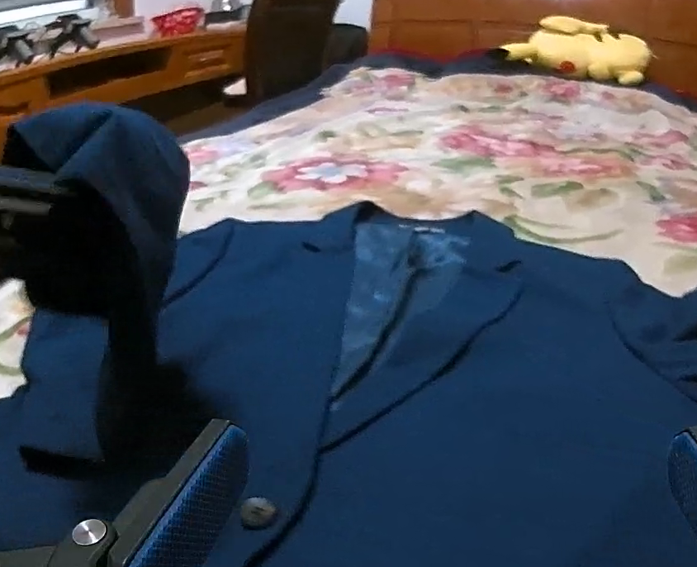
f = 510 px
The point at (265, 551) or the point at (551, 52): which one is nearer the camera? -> point at (265, 551)
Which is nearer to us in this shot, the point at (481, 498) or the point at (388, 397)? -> point at (481, 498)
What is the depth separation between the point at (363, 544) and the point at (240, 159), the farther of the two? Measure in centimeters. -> 65.1
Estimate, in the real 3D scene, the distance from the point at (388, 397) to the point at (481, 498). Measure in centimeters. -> 9.5
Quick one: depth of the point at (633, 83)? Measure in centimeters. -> 128.8
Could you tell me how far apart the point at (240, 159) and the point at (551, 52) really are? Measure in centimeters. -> 107.4
